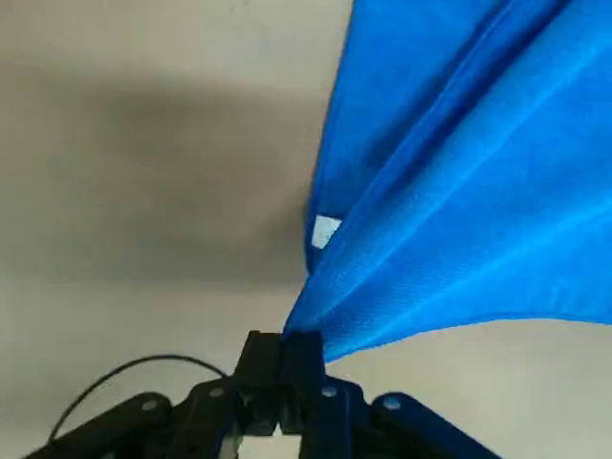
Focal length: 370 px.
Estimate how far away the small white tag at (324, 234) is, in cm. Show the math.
Real span ~ 2.1 cm
Edges: (321, 248), (329, 217)
Span in the image = sqrt((329 - 321)**2 + (248 - 217)**2) = 32 px
Distance from the camera = focal length * real span / span in the image = 370 * 2.1 / 32 = 24.3 cm
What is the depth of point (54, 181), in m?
0.204
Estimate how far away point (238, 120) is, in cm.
20.2
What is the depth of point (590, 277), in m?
0.277
